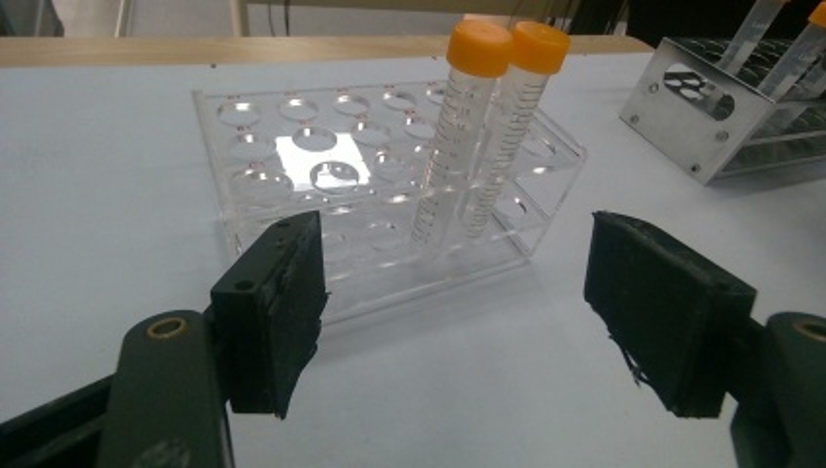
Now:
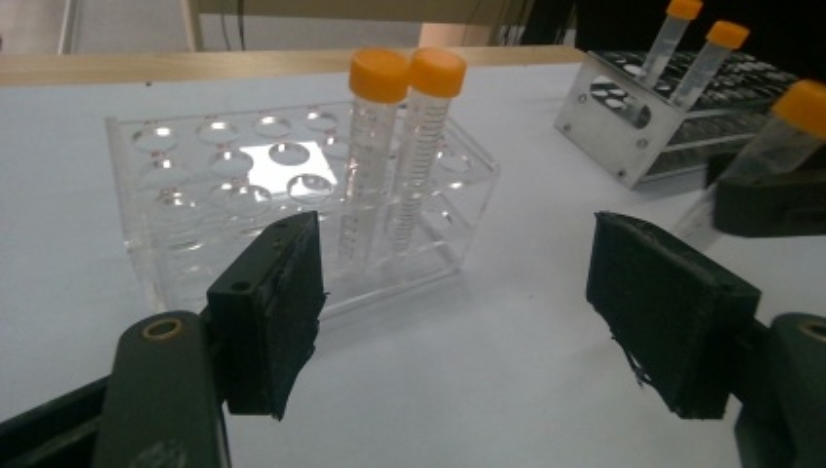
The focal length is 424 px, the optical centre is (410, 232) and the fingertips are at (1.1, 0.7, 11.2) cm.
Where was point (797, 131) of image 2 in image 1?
out of view
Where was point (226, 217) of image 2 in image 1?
[308, 195]
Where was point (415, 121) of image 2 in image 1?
[509, 100]
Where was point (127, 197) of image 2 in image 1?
[218, 169]
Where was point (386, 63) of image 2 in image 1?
[489, 35]
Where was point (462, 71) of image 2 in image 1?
[566, 45]
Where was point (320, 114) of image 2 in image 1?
[395, 94]
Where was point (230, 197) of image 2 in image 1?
[313, 174]
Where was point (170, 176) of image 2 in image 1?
[255, 150]
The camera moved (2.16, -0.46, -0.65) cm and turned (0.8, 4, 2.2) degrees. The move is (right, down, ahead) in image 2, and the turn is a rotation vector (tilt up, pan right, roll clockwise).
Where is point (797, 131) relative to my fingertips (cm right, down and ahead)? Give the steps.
Match in image 1: out of view, so can't triangulate
Depth by eye: about 13.5 cm
Right of the camera: about 12.5 cm
Down from the camera: about -3.3 cm
Offset = (right, down, depth) - fingertips = (12.5, -3.3, 13.5) - (1.1, 0.7, 11.2) = (11.4, -4.0, 2.3) cm
Between the fingers? no
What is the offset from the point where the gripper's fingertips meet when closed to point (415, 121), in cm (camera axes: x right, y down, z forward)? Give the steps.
Match in image 1: (509, 100)
Lens distortion: small
Without the rotation = (509, 100) rotated by (-0.8, -4, -2.2) degrees = (473, 105)
Shift in x = 473 - 415 = 58 px
Pixels from centre = 473 - 410 = 63 px
Depth = (focal length * move right - pixels from centre * move ahead) / shift = (424 * 2.16 - 63 * (-0.65)) / 58 = (915.84 - (-40.95)) / 58 = 956.79 / 58 = 16.5 cm
Right of the camera = (x - centre x) * depth / focal length = (415 - 410) * 16.5 / 424 = 0.2 cm
Down from the camera = (y - centre y) * depth / focal length = (121 - 232) * 16.5 / 424 = -4.3 cm
Offset = (right, down, depth) - fingertips = (0.2, -4.3, 16.5) - (1.1, 0.7, 11.2) = (-0.9, -5.0, 5.3) cm
Between the fingers? no
